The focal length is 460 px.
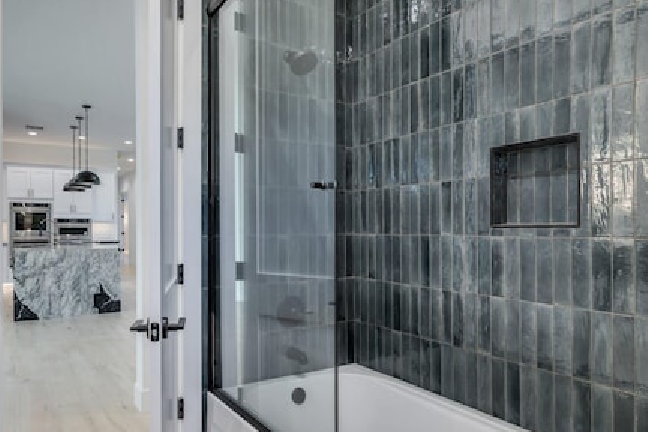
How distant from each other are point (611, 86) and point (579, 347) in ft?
2.72

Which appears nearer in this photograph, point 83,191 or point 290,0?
point 290,0

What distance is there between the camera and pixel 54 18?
3631mm

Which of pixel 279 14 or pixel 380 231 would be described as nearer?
pixel 279 14

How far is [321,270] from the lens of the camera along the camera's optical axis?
1.83 m

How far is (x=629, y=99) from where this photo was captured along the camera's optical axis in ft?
4.94

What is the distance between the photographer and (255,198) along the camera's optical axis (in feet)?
6.73

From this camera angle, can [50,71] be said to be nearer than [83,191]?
Yes

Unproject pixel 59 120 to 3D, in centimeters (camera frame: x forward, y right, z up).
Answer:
(691, -416, 150)

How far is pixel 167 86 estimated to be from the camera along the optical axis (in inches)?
65.3

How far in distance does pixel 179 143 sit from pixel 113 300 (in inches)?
197

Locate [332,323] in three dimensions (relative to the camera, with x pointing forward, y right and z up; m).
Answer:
(1.82, 0.03, -0.42)

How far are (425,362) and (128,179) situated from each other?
40.1 ft

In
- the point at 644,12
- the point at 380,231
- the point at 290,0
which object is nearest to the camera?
the point at 644,12

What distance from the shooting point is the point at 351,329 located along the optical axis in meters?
2.54

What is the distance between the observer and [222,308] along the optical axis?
2124 mm

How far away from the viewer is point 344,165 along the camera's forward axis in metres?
2.56

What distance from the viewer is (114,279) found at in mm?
6236

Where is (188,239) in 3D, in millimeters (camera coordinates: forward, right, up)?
(2060, -626, -108)

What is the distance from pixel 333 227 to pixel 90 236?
954cm

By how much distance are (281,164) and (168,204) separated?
0.51m

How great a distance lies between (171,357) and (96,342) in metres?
3.30

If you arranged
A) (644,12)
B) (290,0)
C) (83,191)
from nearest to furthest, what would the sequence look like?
1. (644,12)
2. (290,0)
3. (83,191)
